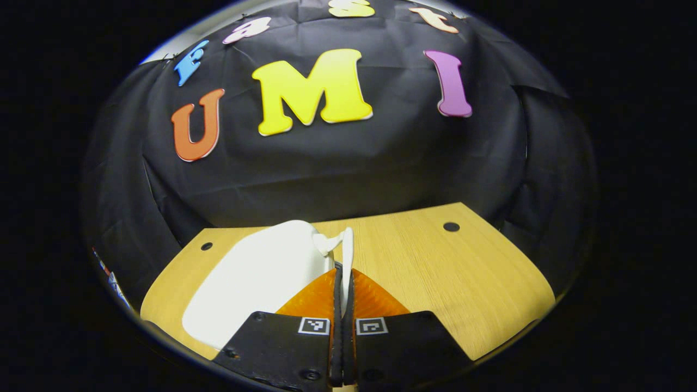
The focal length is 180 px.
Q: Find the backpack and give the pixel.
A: Not in frame.
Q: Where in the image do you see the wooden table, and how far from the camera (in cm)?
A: 435,283, 31cm
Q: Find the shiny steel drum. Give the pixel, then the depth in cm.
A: Not in the image.
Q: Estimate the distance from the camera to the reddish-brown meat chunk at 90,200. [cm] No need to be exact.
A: Reddish-brown meat chunk not visible.
